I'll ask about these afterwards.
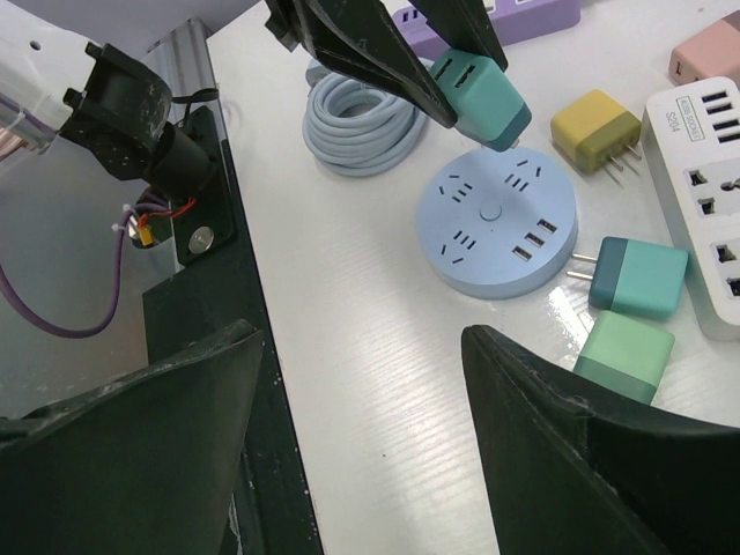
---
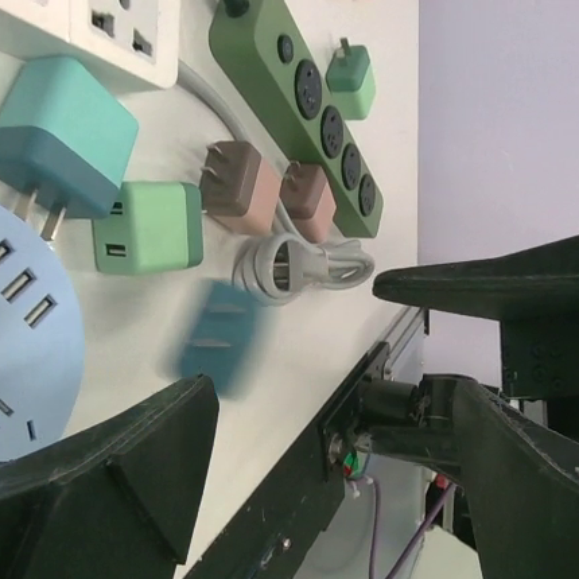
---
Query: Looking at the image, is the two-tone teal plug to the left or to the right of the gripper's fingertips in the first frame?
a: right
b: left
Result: a
